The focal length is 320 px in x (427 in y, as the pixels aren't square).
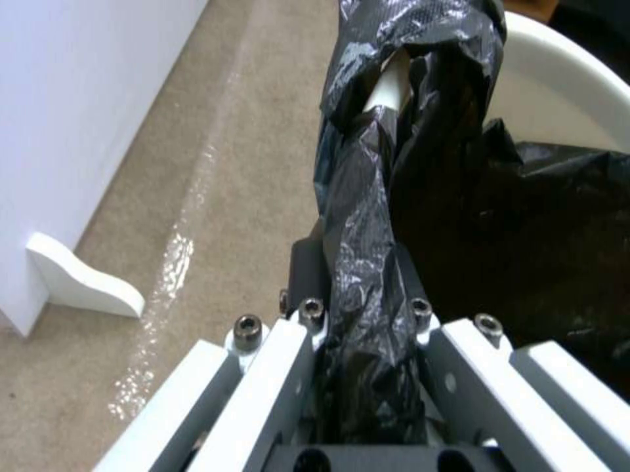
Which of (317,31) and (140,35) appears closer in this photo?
(140,35)

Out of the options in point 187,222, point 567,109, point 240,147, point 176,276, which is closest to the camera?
point 567,109

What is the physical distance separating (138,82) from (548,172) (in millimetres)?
757

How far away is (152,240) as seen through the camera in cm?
61.6

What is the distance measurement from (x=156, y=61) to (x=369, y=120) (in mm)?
824

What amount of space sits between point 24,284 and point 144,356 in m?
0.17

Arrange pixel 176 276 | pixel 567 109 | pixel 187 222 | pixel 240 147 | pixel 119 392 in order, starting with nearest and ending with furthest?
pixel 567 109
pixel 119 392
pixel 176 276
pixel 187 222
pixel 240 147

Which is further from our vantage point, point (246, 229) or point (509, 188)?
point (246, 229)

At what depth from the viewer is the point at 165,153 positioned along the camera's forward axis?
73.3 centimetres

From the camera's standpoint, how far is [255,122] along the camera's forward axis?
84.9cm

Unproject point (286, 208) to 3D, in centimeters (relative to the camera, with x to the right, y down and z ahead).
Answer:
(-6.3, -4.3, 71.7)

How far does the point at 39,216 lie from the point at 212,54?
2.146 feet

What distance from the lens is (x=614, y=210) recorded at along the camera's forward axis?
163 mm

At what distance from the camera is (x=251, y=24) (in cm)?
111.0

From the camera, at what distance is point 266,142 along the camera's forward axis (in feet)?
2.67

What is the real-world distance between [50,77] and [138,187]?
0.24m

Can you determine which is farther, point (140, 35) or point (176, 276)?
point (140, 35)

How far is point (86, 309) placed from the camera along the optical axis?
0.52m

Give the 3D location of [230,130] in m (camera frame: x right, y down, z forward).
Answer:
(-0.215, -0.197, 0.812)

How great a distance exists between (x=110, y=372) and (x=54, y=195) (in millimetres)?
218

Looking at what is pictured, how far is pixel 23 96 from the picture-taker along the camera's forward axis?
1.344 ft

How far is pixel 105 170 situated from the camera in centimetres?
60.2

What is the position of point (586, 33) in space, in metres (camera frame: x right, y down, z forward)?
(1.231, -0.683, 1.448)
